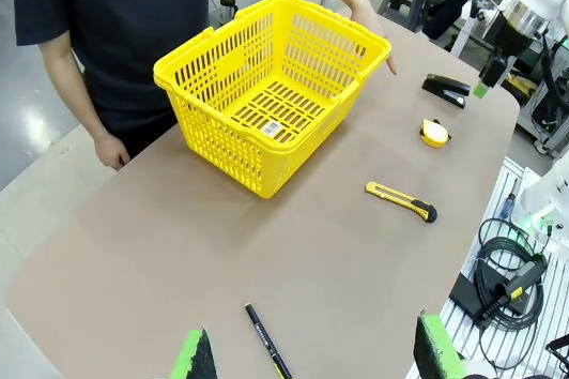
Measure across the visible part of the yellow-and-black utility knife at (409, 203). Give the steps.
Real size ≈ 14.3 cm
Opposite edges: (368, 183), (436, 217)
Size in pixels = √((436 − 368)² + (217 − 183)²) = 76 px
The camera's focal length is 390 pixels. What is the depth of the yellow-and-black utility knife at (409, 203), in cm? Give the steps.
Depth = focal length × real size ÷ size in pixels = 390 × 14.3 ÷ 76 = 73.4 cm
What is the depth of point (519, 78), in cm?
216.3
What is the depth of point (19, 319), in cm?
49.7
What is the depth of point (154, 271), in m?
0.575
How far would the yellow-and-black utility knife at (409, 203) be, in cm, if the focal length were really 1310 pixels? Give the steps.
Depth = focal length × real size ÷ size in pixels = 1310 × 14.3 ÷ 76 = 246.5 cm
